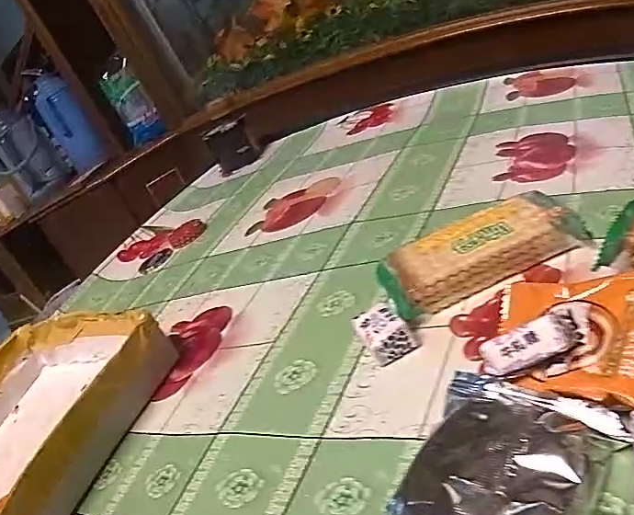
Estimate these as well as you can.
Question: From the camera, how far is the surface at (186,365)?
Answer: The camera is 34.0 cm from the surface at (186,365).

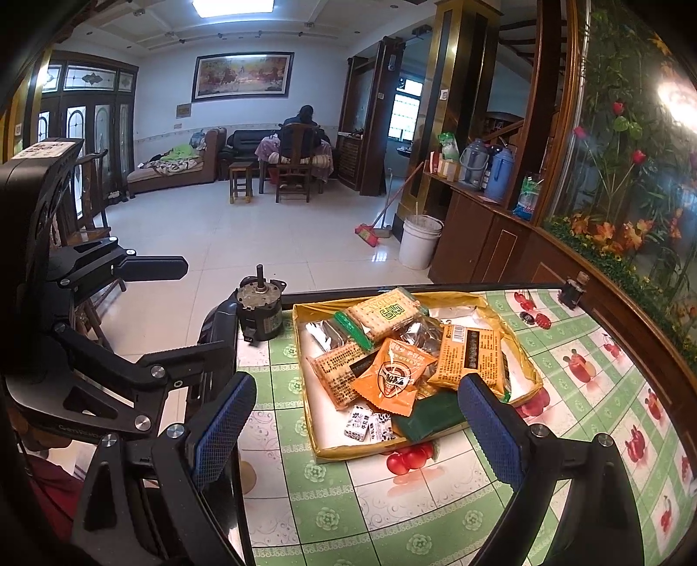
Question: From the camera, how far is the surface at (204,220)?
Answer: The camera is 243.5 cm from the surface at (204,220).

